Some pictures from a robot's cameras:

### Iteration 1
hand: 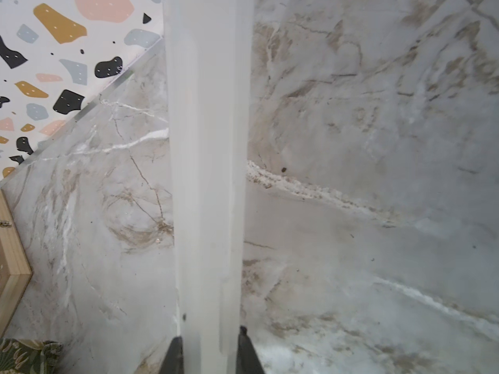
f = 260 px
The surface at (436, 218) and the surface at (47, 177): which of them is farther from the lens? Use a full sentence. Comparing how far the surface at (436, 218) and the surface at (47, 177) are from the camera, the farther is the surface at (47, 177).
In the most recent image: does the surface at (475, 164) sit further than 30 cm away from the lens No.

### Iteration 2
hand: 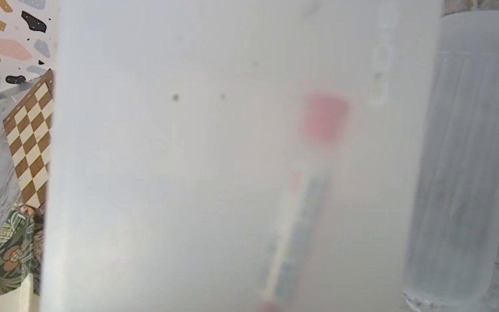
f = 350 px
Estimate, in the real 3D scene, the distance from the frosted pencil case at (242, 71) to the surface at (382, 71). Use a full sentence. A straight line from the frosted pencil case at (242, 71) to the surface at (382, 71) would be 2.4 cm long.
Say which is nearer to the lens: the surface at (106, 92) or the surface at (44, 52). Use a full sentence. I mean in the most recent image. Looking at the surface at (106, 92) and the surface at (44, 52), the camera sits closer to the surface at (106, 92).
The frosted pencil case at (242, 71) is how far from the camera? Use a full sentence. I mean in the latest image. The depth of the frosted pencil case at (242, 71) is 6.3 cm.
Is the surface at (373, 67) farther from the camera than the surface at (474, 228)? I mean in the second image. No.
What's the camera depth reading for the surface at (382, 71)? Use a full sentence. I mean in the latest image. The range from the camera to the surface at (382, 71) is 6.5 cm.
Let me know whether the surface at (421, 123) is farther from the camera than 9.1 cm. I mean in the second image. No.
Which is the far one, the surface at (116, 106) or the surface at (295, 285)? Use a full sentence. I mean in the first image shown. When the surface at (116, 106) and the surface at (295, 285) are compared by camera distance, the farther is the surface at (116, 106).
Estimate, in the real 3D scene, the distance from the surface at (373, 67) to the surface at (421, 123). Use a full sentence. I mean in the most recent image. The estimated distance from the surface at (421, 123) to the surface at (373, 67) is 1.2 cm.
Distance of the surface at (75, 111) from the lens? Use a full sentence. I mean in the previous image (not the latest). The estimated depth of the surface at (75, 111) from the camera is 40.9 cm.
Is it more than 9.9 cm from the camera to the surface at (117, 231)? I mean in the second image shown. No.
